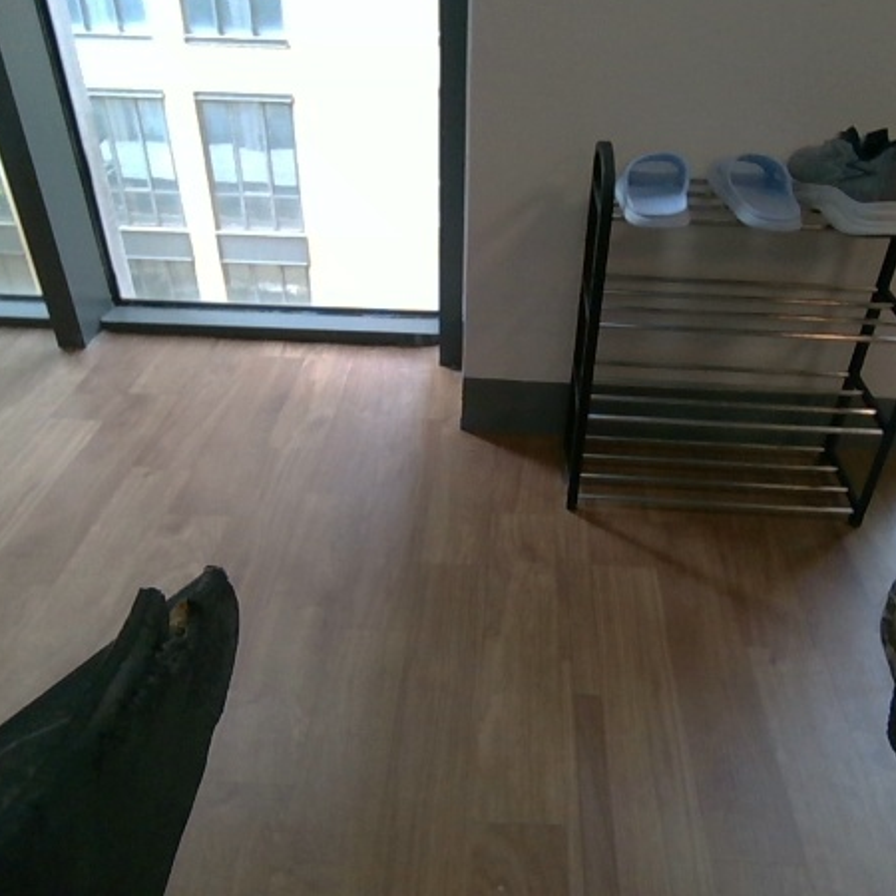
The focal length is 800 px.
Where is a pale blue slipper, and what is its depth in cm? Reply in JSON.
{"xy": [753, 184], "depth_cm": 107.9}
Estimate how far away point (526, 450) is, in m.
1.361
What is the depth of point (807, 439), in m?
1.369
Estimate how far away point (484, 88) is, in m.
1.095
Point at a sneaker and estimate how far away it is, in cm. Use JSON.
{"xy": [851, 178], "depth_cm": 101.2}
